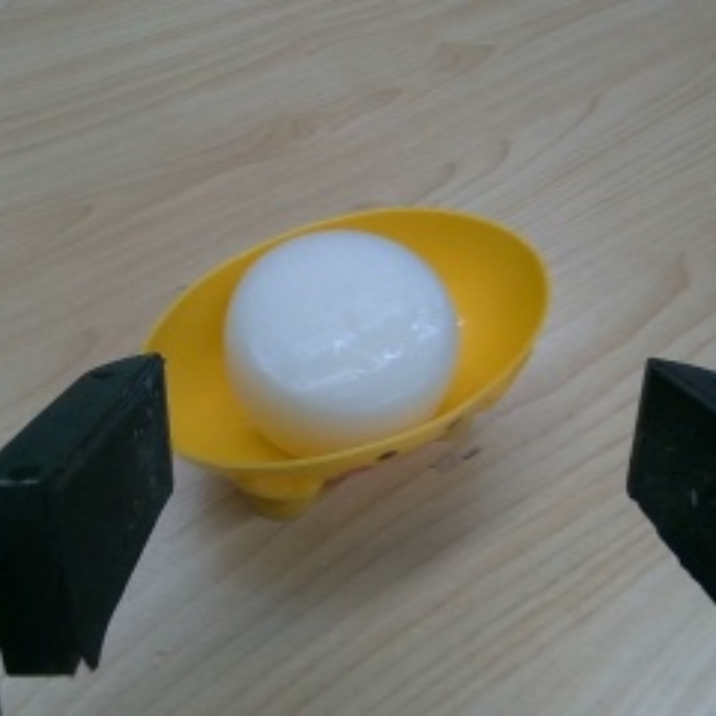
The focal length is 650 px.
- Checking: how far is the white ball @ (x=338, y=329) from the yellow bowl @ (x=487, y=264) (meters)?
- Approximately 0.067 m.
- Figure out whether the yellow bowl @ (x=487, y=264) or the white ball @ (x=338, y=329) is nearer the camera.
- That's the white ball.
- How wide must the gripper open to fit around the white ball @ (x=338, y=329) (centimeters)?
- Best guess: 6.2 cm.
